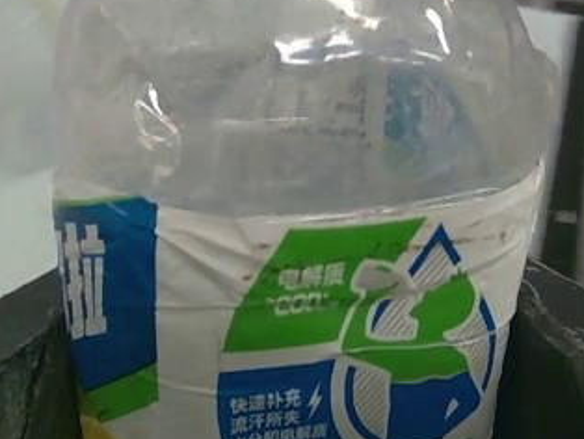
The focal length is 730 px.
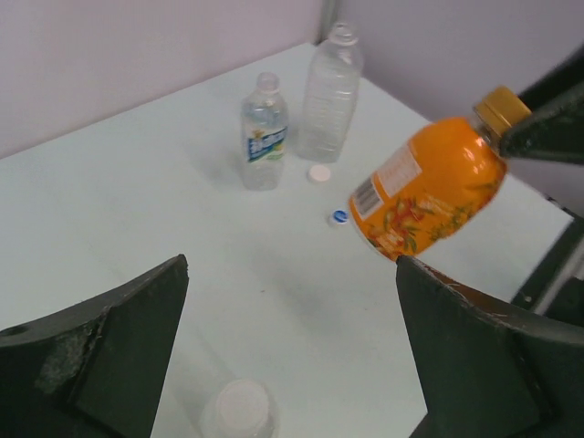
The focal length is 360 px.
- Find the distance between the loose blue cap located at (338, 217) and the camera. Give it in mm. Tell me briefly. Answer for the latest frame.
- 570mm from the camera.
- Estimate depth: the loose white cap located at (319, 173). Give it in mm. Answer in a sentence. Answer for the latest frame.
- It's about 629mm away.
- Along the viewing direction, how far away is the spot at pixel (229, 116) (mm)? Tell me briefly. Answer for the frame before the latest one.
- Close to 81mm.
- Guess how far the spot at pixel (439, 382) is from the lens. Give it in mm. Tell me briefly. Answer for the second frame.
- Around 106mm.
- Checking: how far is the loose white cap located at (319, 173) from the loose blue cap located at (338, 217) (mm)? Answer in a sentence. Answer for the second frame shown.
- It's about 103mm.
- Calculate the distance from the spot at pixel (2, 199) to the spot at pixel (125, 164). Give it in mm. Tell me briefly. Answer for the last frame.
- Straight line: 182mm.
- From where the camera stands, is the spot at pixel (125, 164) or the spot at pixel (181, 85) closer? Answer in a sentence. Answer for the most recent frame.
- The closer one is the spot at pixel (125, 164).
